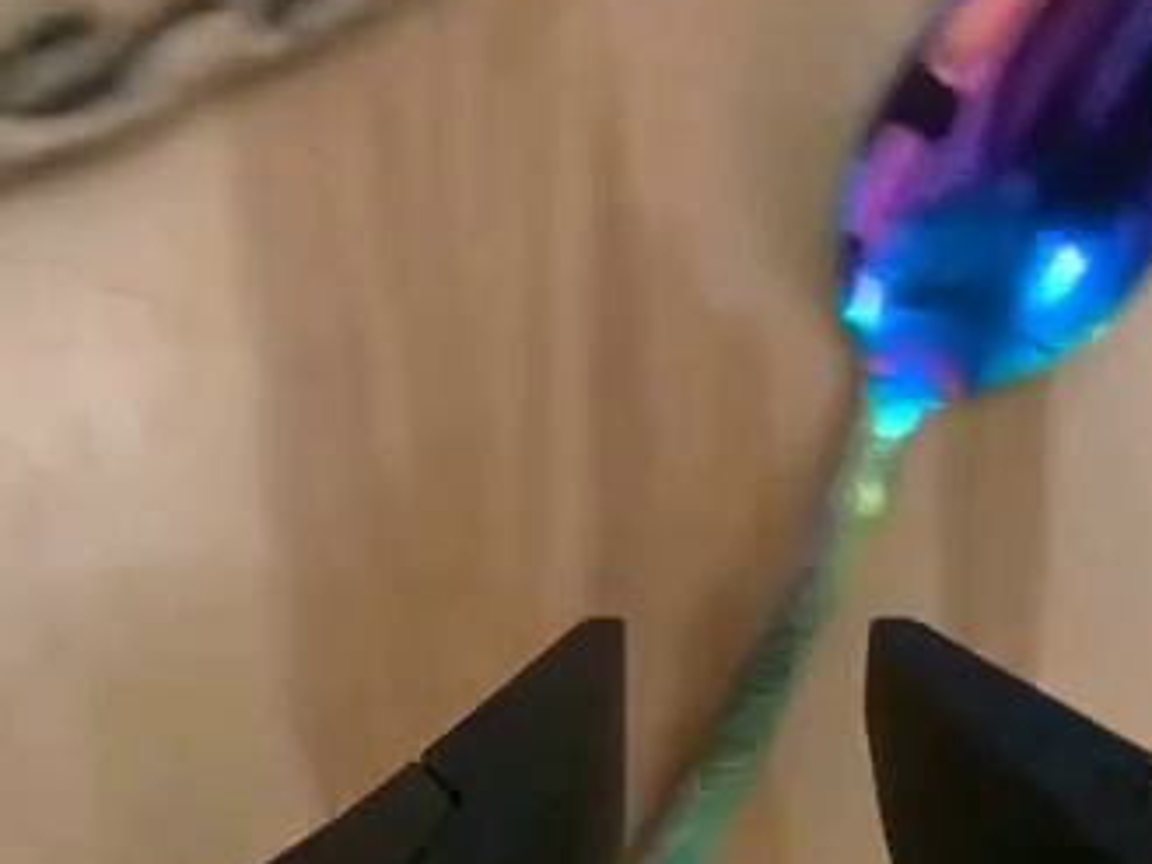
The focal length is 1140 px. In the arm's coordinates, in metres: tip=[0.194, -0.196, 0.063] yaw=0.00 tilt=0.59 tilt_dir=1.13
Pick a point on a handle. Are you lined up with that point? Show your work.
Handle: pixel (796, 620)
Where the gripper would land: (645, 680)
Error right in the picture ≈ 0.020 m
Error up in the picture ≈ 0.008 m
Picture right, in the arm's axes = (cos(yaw), sin(yaw)) = (cos(0.00), sin(0.00)) = (1.000, 0.000)
Picture up, in the arm's axes = (-sin(yaw), cos(yaw)) = (0.000, 1.000)
Move = error right × picture right + error up × picture up = 0.020 × (1.000, 0.000) + 0.008 × (0.000, 1.000) = (0.020, 0.008) m
Target = tip + move = (0.194, -0.196) + (0.020, 0.008) = (0.214, -0.188) m
Length of the move = √(0.020² + 0.008²) = 0.022 m
Lined up (within 0.02 m)? 0.022 ≥ 0.02, so no
